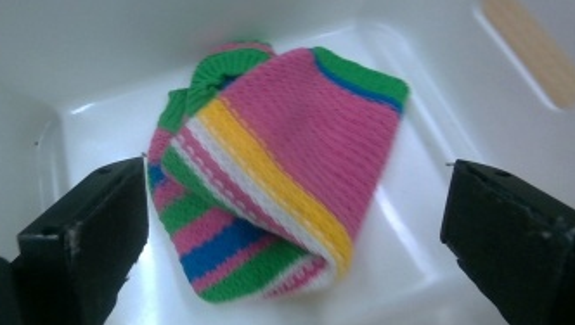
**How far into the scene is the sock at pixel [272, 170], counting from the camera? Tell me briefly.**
About 0.171 metres.

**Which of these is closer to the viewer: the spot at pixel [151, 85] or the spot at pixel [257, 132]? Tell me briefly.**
The spot at pixel [257, 132] is nearer the lens.

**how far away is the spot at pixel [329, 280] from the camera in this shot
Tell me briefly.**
That's 0.177 metres.

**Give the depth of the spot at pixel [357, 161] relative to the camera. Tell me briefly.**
The camera is 0.204 metres from the spot at pixel [357, 161].

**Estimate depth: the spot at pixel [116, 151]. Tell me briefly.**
The spot at pixel [116, 151] sits about 0.222 metres away.

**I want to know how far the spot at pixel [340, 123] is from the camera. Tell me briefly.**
It's 0.213 metres away.

